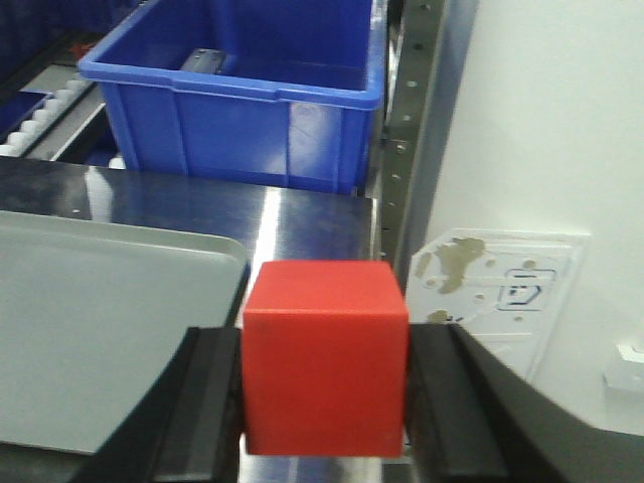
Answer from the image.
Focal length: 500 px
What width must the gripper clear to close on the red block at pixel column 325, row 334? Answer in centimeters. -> I'd estimate 3.3 centimeters.
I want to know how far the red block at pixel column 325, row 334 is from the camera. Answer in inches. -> Its depth is about 3.9 inches.
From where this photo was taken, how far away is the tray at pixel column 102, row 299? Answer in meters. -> Close to 0.437 meters.
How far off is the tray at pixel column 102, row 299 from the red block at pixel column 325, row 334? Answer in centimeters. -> Somewhere around 39.2 centimeters.
